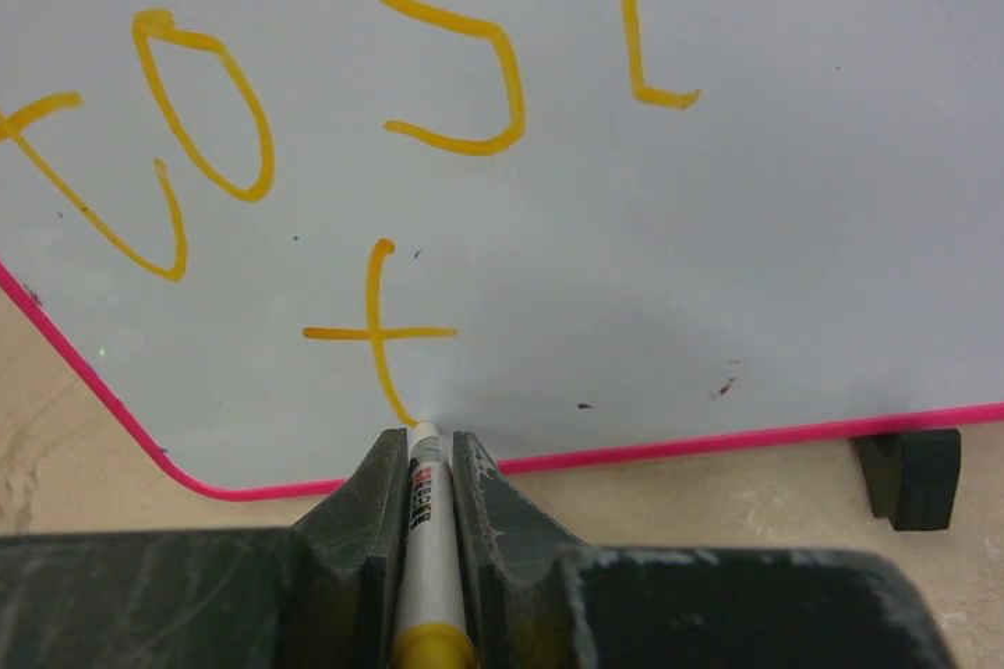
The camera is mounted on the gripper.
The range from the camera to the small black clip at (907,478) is 156 millimetres.
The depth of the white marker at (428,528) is 99 millimetres.
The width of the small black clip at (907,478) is 24 millimetres.
